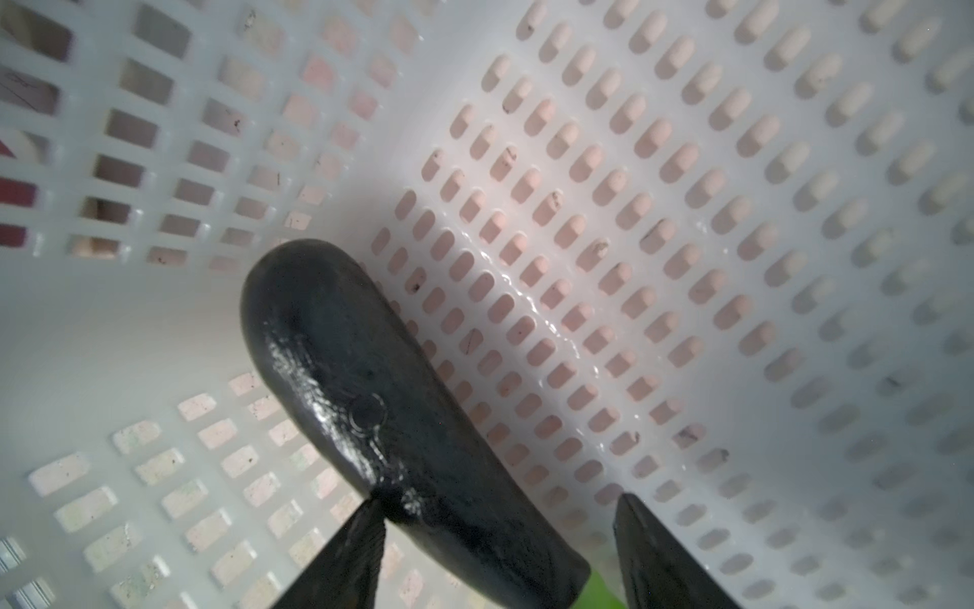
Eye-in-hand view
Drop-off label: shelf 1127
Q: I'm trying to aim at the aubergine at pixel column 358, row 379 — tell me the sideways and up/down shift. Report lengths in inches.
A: left 1.4; up 1.2
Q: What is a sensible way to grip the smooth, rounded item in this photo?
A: Close the fingers evenly across its narrower width with gentle pressure, as its glossy surface could slip.
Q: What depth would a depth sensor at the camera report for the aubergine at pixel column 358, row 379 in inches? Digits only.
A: 3.7
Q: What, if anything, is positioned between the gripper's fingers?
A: The lower end of a long, dark, aubergine-like object with a green tip is between the fingers.
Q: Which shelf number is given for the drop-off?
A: The drop-off is shelf 1127.
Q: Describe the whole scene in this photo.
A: A glossy, dark, elongated object with a bit of green at one end lies inside a white plastic basket. The basket's sides and base are covered in rows of small openings. Two dark gripper fingers reach in from the bottom edge of the picture.
